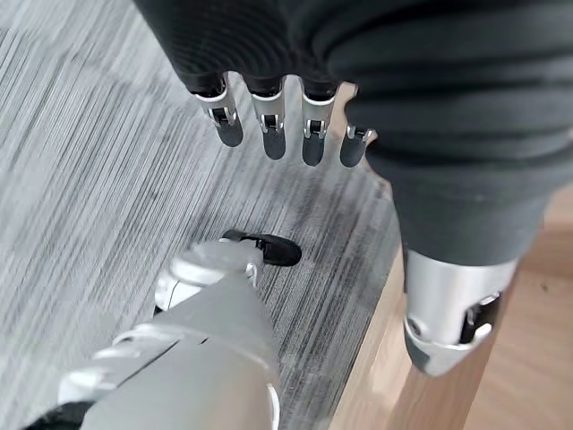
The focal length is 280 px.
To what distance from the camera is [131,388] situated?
0.123 m

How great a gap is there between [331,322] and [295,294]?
4.73 inches

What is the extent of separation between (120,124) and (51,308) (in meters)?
0.375

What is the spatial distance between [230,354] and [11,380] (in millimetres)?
633

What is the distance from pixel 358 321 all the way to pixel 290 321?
0.181m

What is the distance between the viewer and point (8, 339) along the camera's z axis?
1.692ft

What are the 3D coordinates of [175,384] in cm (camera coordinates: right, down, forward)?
(-5.4, 7.1, 13.1)

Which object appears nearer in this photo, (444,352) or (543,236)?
(444,352)

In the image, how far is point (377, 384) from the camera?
0.666 metres

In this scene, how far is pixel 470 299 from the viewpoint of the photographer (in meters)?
0.071

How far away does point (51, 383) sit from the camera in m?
0.535

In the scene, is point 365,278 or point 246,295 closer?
point 246,295

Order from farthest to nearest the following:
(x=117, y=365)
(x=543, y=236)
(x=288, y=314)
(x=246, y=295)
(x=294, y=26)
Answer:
(x=288, y=314) → (x=543, y=236) → (x=246, y=295) → (x=117, y=365) → (x=294, y=26)

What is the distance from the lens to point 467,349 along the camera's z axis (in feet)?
0.271

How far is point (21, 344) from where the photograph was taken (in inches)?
20.52

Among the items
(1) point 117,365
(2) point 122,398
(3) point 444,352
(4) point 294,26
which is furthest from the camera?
(1) point 117,365

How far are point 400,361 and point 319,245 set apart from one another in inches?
13.46

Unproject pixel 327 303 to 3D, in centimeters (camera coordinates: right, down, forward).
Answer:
(8.4, 17.6, 68.7)

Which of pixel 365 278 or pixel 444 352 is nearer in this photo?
pixel 444 352

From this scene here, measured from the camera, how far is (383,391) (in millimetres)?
671

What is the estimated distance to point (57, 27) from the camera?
52.0 centimetres

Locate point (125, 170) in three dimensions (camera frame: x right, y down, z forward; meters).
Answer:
(-0.331, -0.120, 0.558)

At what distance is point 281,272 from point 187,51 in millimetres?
586
